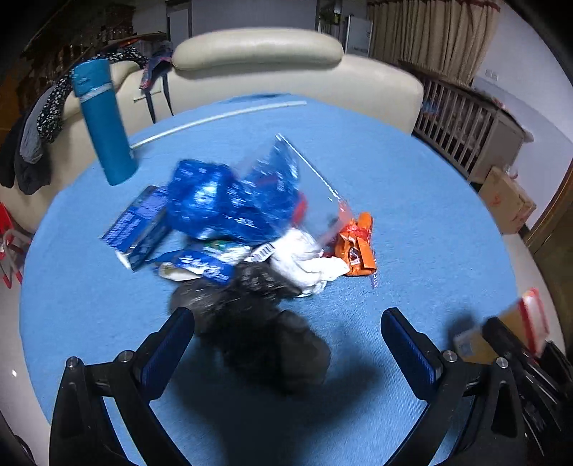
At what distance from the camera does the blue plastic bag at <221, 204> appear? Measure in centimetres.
13.8 centimetres

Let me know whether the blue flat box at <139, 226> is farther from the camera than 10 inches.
nope

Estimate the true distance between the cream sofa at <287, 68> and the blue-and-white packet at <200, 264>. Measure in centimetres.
64.7 centimetres

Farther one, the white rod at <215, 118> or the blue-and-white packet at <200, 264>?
the white rod

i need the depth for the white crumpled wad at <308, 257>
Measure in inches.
5.9 inches

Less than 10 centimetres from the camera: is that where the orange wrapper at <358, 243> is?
nope

